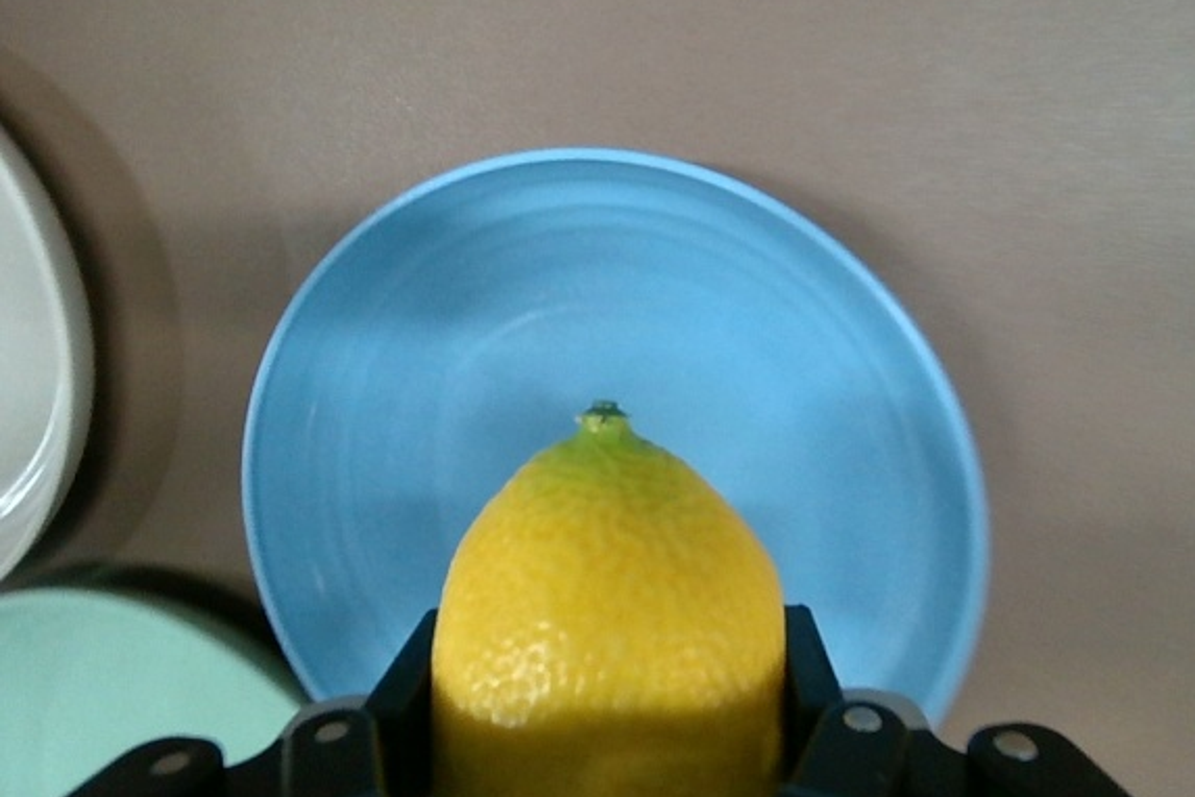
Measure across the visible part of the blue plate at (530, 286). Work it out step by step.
Real size ~ 19.1 cm
Opposite edges: (248, 414), (970, 441)
Size in the image = sqrt((970 - 248)**2 + (441 - 414)**2) = 723 px
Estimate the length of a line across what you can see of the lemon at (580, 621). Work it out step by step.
Real size ~ 5.5 cm
Opposite edges: (439, 621), (783, 621)
Size in the image = 783 - 439 = 344 px
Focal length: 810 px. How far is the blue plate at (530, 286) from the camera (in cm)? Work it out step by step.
Depth = focal length * real size / size in the image = 810 * 19.1 / 723 = 21.4 cm
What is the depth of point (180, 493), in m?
0.267
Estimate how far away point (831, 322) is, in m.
0.205
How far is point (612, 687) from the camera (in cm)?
11.1
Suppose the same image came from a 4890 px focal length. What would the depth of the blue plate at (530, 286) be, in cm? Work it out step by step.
Depth = focal length * real size / size in the image = 4890 * 19.1 / 723 = 129.2 cm
